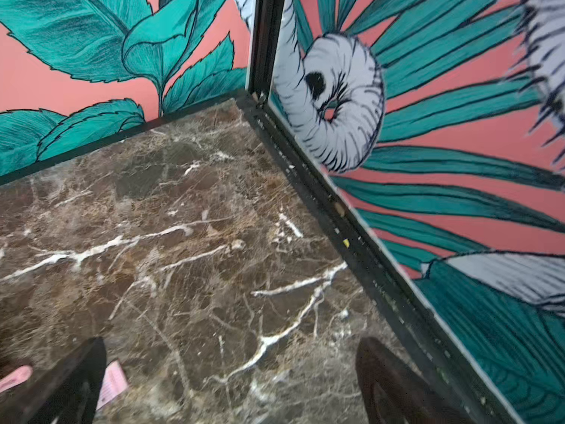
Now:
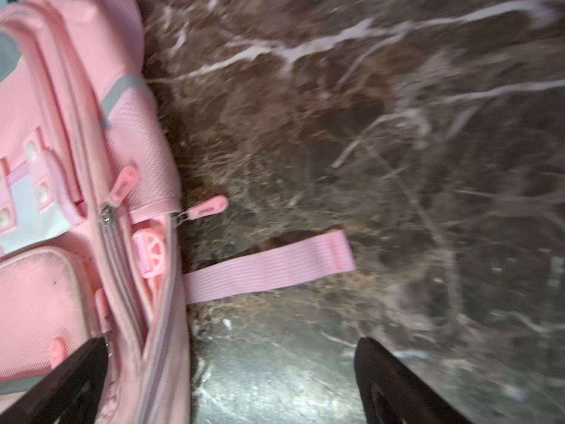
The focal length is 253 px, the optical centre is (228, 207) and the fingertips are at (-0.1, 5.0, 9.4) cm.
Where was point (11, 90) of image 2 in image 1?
out of view
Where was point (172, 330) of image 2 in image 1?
out of view
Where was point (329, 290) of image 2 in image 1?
[114, 412]
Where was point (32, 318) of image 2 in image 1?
out of view
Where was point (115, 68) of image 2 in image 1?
out of view
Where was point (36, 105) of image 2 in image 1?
out of view
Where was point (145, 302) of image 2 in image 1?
out of view
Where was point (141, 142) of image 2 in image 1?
out of view
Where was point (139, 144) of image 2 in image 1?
out of view
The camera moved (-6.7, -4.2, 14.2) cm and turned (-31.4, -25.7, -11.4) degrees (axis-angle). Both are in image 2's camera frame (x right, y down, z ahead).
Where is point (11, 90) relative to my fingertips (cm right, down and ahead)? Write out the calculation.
Match in image 1: out of view, so can't triangulate
Estimated depth ≈ 20.9 cm
Right of the camera ≈ -18.0 cm
Down from the camera ≈ -9.1 cm
From the fingertips = (right, down, depth) - fingertips = (-18.0, -9.1, 20.9) - (-0.1, 5.0, 9.4) = (-17.9, -14.1, 11.5) cm
Between the fingers? no
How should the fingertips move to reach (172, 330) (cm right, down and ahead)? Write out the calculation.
Match in image 1: out of view, so can't triangulate
Estimated depth ≈ 17.5 cm
Right of the camera ≈ -3.9 cm
Down from the camera ≈ 8.0 cm
From the fingertips = (right, down, depth) - fingertips = (-3.9, 8.0, 17.5) - (-0.1, 5.0, 9.4) = (-3.8, 3.0, 8.1) cm
Between the fingers? no
